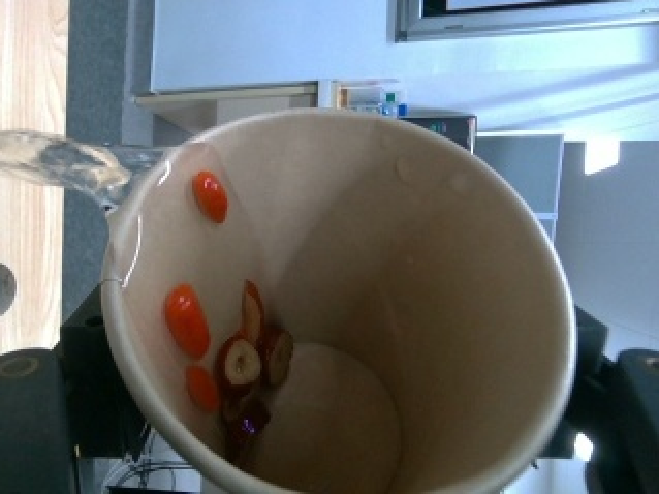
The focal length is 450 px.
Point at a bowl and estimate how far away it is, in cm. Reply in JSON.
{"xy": [387, 240], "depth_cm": 11.5}
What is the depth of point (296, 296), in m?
0.141
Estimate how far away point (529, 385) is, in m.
0.071
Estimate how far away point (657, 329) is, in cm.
214.8
